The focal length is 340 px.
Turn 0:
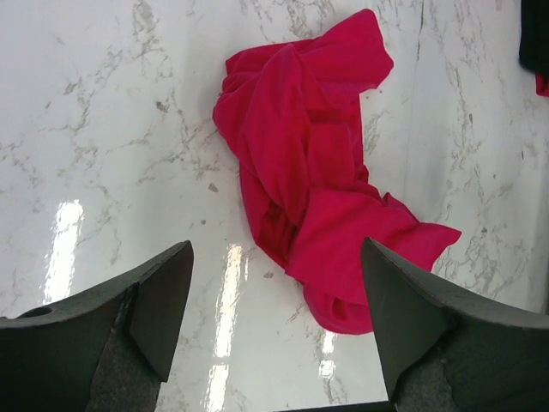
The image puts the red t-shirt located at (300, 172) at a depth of 296 mm.
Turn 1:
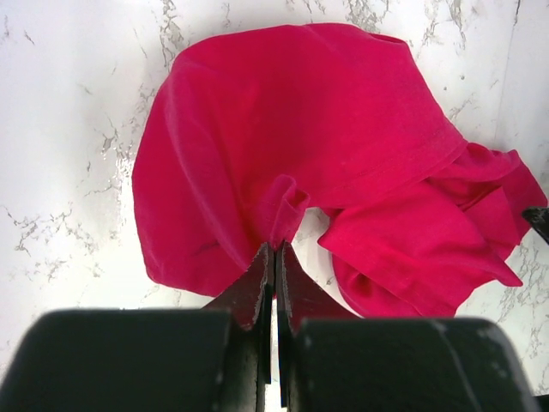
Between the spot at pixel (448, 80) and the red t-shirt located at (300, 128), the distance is 179 mm.
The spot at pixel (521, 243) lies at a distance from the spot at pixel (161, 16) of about 430 mm.
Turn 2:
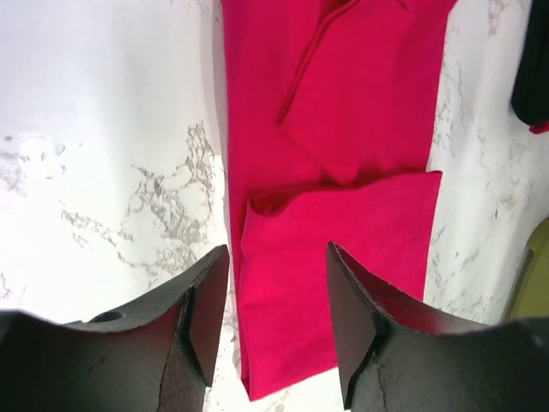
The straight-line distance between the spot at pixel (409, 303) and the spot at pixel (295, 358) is 282 mm.
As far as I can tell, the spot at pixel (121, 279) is 249 mm from the camera.
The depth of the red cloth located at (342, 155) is 287 mm.
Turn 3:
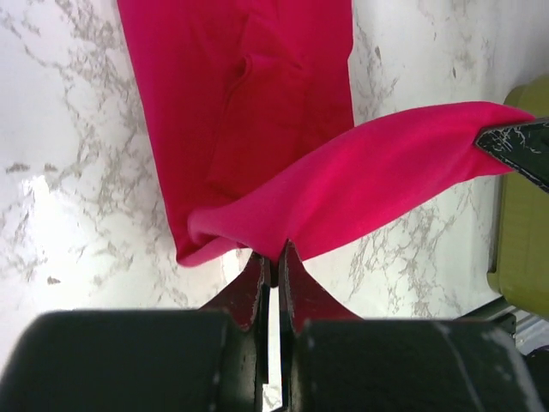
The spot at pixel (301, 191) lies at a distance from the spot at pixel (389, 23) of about 315 mm.
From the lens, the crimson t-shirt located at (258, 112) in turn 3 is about 307 mm away.
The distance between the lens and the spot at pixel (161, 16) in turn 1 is 246 mm.
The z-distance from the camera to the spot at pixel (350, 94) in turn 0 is 339 mm.
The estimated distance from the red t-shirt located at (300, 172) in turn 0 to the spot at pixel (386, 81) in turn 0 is 203 mm.
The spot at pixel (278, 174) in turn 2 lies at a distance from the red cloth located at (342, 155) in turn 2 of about 60 mm.
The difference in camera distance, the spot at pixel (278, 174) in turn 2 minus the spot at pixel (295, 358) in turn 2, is -62 mm.
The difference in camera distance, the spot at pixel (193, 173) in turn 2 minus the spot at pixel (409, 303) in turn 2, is 166 mm.
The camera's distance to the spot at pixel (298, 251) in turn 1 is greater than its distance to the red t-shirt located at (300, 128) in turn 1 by 63 mm.
